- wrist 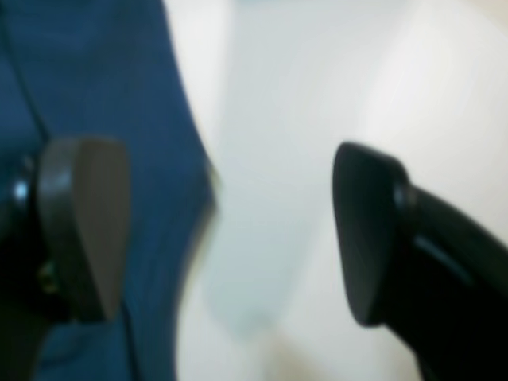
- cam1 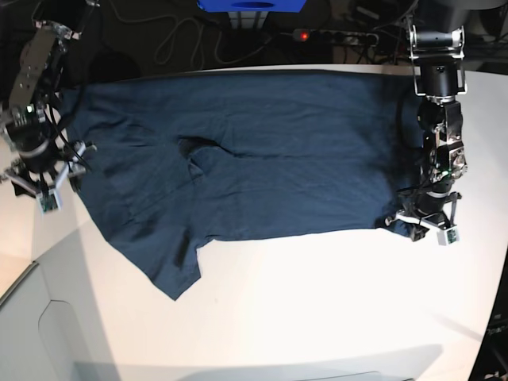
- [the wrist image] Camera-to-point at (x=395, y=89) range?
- 30.9 cm
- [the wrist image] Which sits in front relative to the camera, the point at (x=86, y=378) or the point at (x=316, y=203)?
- the point at (x=86, y=378)
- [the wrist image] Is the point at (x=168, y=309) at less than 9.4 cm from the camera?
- no
